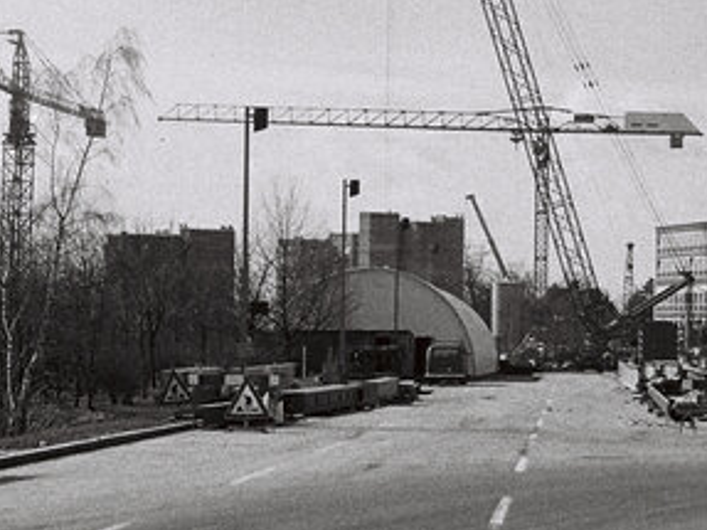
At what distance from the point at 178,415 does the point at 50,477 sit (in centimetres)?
1468

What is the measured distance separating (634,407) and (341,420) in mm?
11008

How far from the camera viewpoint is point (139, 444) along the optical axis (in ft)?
98.7

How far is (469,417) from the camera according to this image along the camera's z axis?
40.1 metres

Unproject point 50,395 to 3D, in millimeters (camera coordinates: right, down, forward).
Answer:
(-11687, 5033, 59161)

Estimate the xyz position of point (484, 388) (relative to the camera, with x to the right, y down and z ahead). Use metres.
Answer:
(5.88, 5.51, 66.78)

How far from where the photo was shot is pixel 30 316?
130 feet

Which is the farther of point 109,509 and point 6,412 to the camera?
point 6,412

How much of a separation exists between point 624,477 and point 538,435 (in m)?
10.7

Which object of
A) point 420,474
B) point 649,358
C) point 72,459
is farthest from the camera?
point 649,358

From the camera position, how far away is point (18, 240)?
117 ft

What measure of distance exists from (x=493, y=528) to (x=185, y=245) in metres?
63.7

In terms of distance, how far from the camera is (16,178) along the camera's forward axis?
4316cm

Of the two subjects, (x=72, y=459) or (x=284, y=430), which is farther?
(x=284, y=430)

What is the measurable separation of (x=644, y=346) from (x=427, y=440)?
25785 millimetres

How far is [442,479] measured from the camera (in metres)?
21.1

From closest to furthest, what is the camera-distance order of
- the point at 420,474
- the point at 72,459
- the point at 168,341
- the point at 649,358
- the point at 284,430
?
1. the point at 420,474
2. the point at 72,459
3. the point at 284,430
4. the point at 649,358
5. the point at 168,341

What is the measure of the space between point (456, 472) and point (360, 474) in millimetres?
1469

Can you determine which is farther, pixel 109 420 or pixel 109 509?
pixel 109 420

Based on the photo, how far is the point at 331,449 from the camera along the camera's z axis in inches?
1097

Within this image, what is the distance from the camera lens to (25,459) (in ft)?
84.1

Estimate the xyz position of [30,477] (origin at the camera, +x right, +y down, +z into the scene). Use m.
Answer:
(-4.73, 3.11, 22.56)

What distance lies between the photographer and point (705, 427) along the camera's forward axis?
34.9 meters
